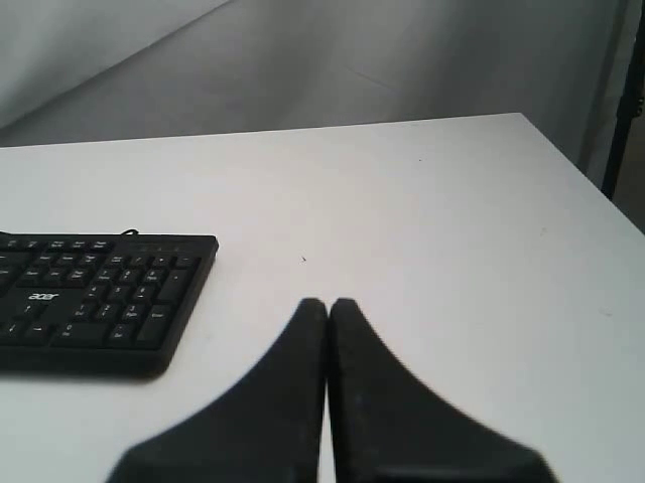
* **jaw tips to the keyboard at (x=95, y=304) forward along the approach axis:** 21 centimeters
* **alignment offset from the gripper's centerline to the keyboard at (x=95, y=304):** 16 centimeters left, 11 centimeters down
